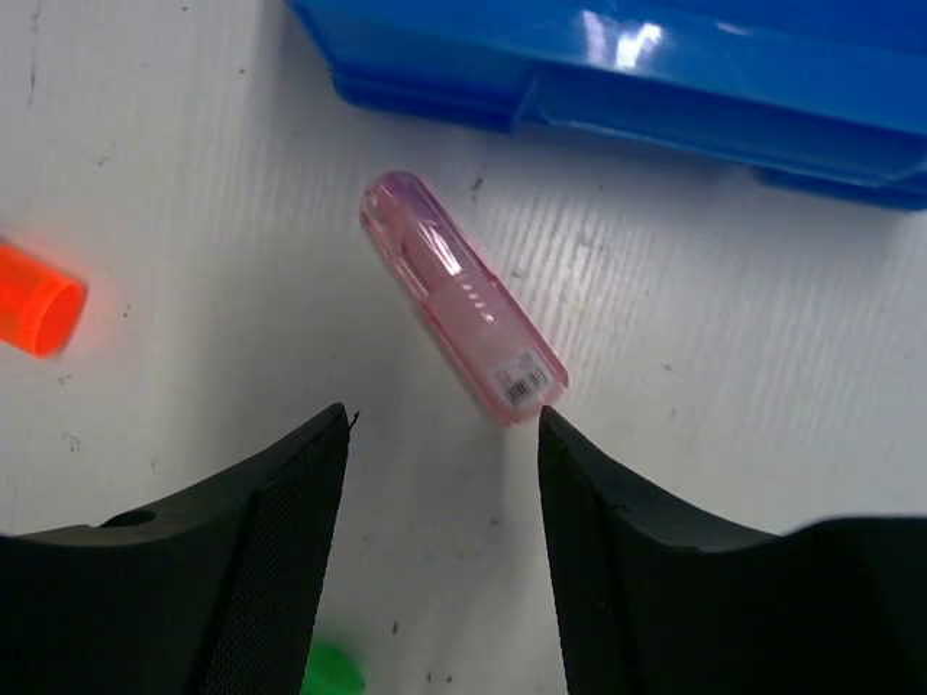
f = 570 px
Q: To get my fingers lined up with the pale pink tube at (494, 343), which way and how far do I move sideways, in centimeters? Tell me briefly.
A: Maybe 1.5 centimetres right.
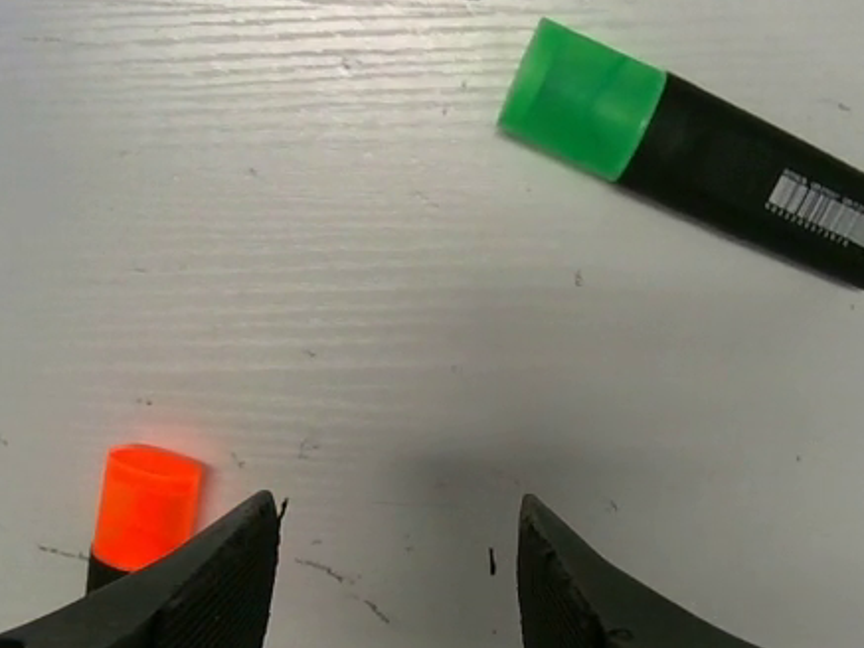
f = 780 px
Q: To get my fingers lined up with the green marker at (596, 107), which way and how far do I move sideways, in centimeters? Tell me briefly.
A: Maybe 4.4 centimetres right.
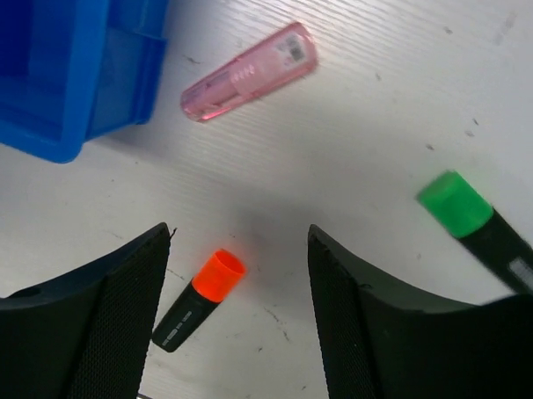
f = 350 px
Q: To get my fingers lined up with the pale pink tube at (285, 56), which way and how far do I move sideways, in centimeters? Tell me briefly.
A: Maybe 2.4 centimetres right.
